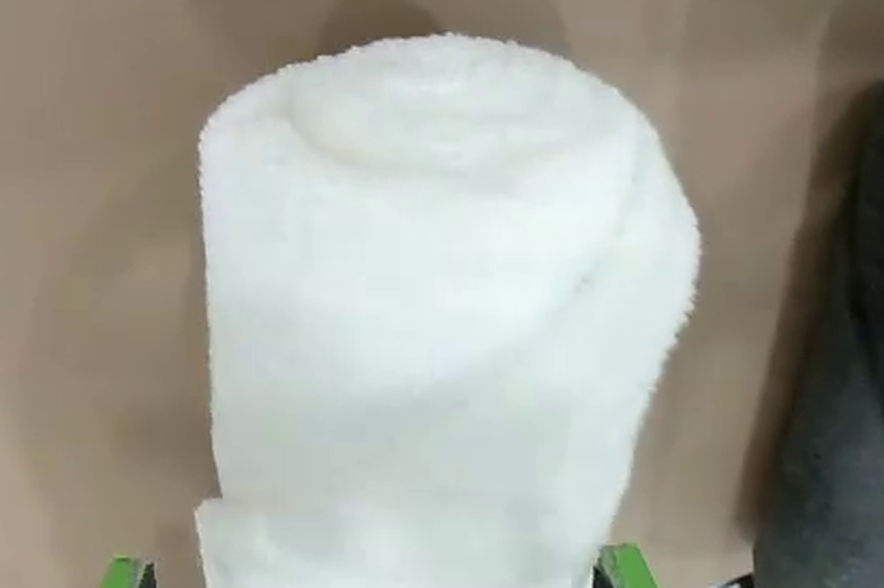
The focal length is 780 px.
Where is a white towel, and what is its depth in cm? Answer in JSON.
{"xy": [431, 388], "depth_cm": 10.6}
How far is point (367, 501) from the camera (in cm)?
11.4
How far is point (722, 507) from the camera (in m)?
0.265
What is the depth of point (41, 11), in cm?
13.0
